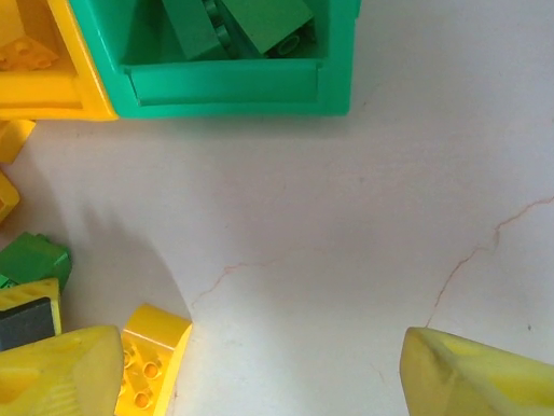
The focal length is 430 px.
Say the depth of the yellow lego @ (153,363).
21.5cm.
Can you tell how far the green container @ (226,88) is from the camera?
20.1cm.
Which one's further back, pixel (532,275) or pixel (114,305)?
Pixel (114,305).
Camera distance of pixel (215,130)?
24.0cm.
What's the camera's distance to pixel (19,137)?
25.4cm.
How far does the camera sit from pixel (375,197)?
22.3cm.
